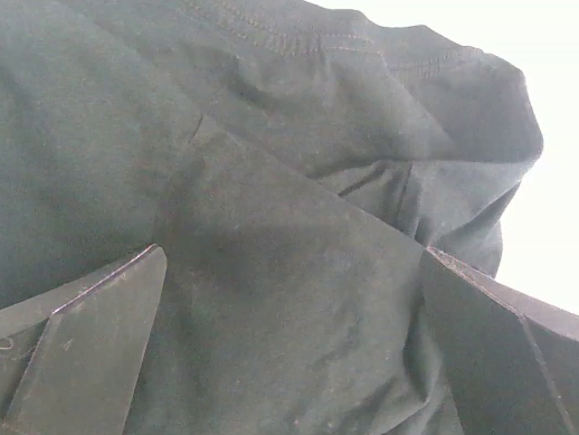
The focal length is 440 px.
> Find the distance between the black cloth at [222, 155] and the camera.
15.6 cm
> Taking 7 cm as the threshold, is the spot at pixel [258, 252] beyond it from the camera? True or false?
true
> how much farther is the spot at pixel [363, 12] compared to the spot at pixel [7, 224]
6.5 cm
